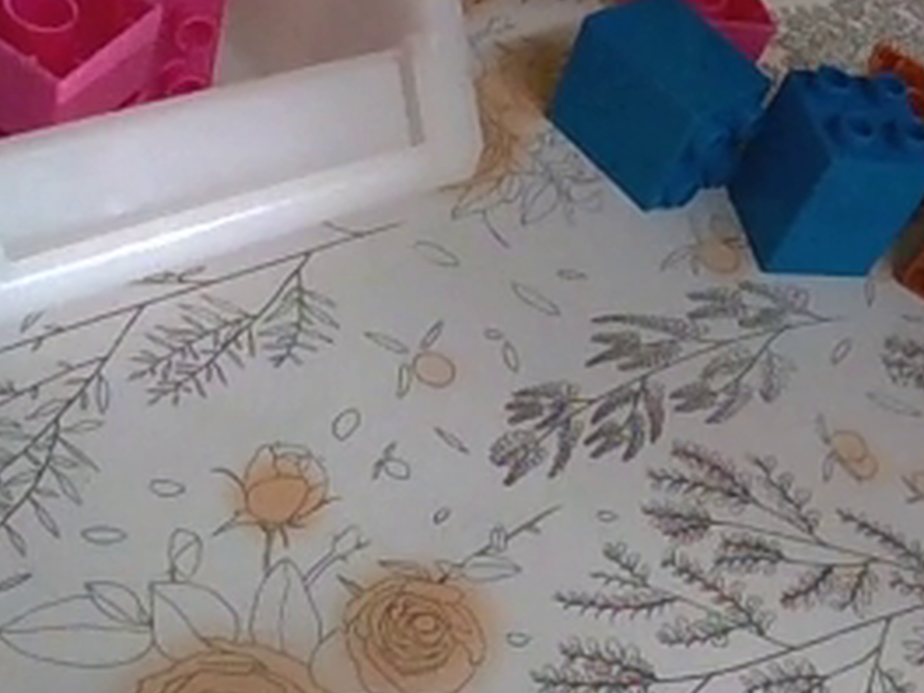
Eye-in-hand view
Q1. How much is the width of the blue lego located at (656, 99)? Answer in a sentence.
A1. To fit around the blue lego located at (656, 99), the fingers should spread 5 cm.

Q2. From the camera's point of view, which is nearer: the pink lego located at (26, 36) or the blue lego located at (656, 99)? Answer in a sentence.
A2. Between the pink lego located at (26, 36) and the blue lego located at (656, 99), the one that comes first in depth is the pink lego.

